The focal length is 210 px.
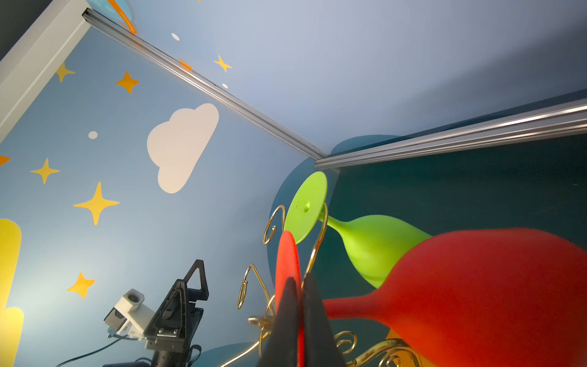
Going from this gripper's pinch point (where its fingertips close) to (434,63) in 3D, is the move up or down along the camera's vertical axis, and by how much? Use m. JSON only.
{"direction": "up", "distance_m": 0.204}

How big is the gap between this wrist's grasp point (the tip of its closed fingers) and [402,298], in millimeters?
58

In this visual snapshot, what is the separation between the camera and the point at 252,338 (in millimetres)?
729

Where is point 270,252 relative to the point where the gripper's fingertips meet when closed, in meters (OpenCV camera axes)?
(-0.092, 0.245, 0.675)

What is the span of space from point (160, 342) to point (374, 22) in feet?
1.825

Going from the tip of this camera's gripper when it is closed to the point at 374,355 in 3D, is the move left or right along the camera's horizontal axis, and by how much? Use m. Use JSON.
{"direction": "right", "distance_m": 0.096}

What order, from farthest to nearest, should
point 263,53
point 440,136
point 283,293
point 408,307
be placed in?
point 263,53, point 440,136, point 408,307, point 283,293

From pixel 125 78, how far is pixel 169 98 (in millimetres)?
127

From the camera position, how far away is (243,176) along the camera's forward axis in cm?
75.1

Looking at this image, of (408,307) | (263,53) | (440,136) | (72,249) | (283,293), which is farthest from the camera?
(72,249)

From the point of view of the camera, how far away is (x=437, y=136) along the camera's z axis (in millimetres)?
413

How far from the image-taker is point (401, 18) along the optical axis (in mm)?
284

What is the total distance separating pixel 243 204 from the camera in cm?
74.4

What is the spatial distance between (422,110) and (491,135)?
12.3cm

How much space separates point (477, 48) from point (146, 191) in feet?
2.702

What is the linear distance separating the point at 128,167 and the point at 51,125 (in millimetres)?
204

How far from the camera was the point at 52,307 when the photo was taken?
54.3 centimetres

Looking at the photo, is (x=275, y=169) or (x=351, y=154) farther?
(x=275, y=169)

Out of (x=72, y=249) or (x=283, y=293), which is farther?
(x=72, y=249)

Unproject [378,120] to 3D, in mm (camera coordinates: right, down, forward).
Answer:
(204, -108, 507)

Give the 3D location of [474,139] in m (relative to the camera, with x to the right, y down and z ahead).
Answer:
(0.306, -0.045, 0.353)

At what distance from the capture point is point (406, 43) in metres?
0.313

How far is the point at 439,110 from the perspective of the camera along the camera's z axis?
402 millimetres

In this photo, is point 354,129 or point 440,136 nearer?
point 440,136

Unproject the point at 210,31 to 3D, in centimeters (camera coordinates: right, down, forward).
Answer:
(-18.9, -28.3, 45.6)

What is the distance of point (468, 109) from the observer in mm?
374

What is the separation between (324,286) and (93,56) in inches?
37.35
